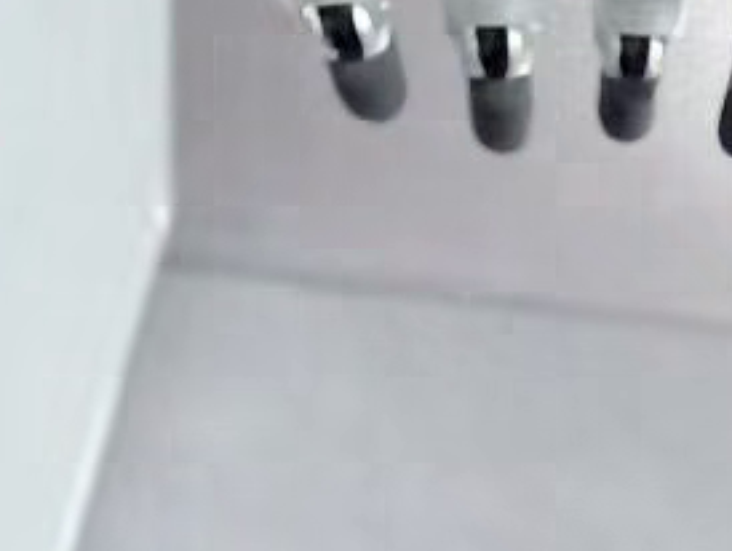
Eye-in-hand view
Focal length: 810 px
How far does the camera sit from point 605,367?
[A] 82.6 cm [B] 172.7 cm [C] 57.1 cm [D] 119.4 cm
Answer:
[A]
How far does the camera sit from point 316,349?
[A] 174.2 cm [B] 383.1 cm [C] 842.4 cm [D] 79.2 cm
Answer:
[D]
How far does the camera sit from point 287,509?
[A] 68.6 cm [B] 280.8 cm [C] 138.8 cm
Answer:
[A]
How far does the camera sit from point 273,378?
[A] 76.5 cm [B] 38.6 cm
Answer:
[A]
